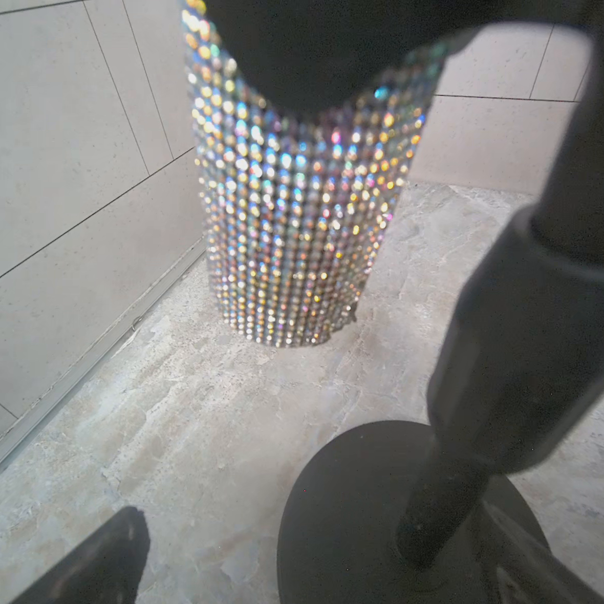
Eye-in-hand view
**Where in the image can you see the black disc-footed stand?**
(365,506)

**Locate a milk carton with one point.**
not in this picture

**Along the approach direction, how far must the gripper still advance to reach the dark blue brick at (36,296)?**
not in view

